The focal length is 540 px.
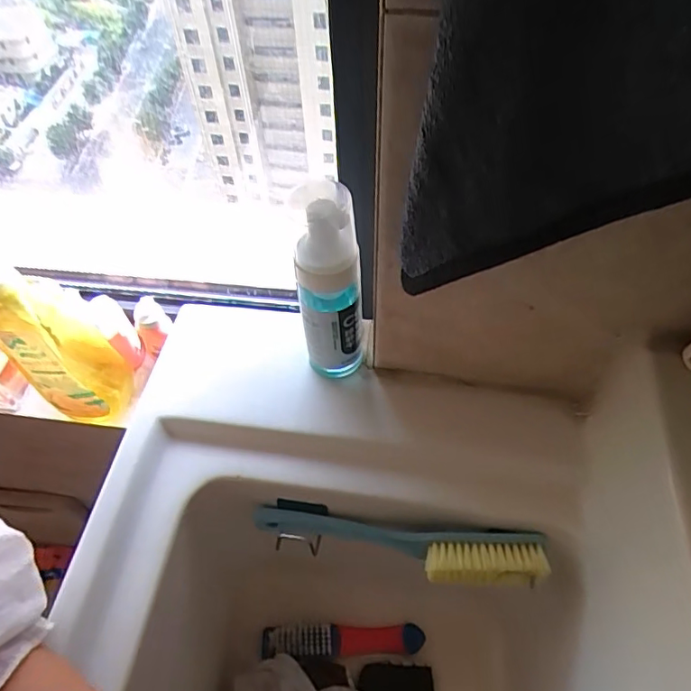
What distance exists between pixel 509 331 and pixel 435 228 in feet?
0.513

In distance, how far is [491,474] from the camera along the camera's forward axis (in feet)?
1.380

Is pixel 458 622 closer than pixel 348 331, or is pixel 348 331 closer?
pixel 348 331

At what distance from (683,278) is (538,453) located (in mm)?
166

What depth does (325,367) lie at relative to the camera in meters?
0.451

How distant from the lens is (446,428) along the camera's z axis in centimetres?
43.8

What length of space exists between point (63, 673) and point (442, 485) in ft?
0.892

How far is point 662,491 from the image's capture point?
1.168 ft

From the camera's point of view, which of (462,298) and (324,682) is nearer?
(462,298)

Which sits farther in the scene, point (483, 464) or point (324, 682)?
point (324, 682)

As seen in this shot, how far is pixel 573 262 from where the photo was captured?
1.057 feet

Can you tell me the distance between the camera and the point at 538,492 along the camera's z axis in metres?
0.411

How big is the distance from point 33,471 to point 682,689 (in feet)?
2.705

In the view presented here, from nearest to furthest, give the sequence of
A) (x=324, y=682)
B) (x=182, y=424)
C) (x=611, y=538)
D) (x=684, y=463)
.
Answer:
(x=684, y=463)
(x=611, y=538)
(x=182, y=424)
(x=324, y=682)

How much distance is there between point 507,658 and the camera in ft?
1.654

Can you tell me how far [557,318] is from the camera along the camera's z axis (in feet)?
1.239

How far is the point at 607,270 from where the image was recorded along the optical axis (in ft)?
1.070

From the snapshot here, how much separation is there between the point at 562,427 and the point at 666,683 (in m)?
0.174

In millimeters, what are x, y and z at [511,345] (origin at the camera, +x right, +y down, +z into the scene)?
(126, 0, 411)

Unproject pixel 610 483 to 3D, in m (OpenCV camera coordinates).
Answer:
(0.192, 0.100, 0.392)

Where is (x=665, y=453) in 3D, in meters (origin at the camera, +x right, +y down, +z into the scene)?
(0.212, 0.071, 0.359)

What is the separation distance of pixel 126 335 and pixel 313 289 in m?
0.368

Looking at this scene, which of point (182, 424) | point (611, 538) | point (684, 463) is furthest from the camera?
point (182, 424)
